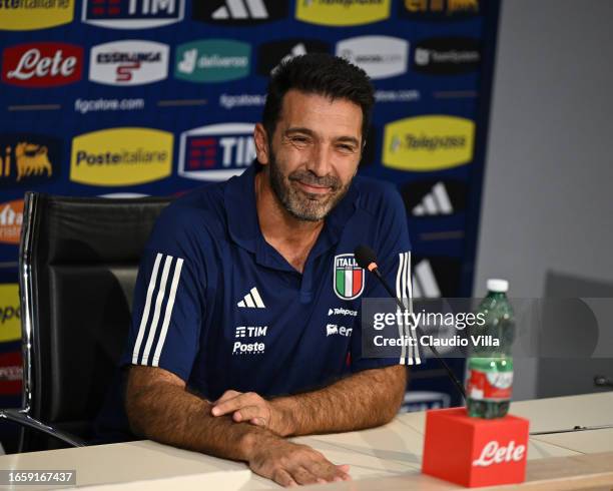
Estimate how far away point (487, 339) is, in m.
4.99
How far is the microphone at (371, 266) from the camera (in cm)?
521.0
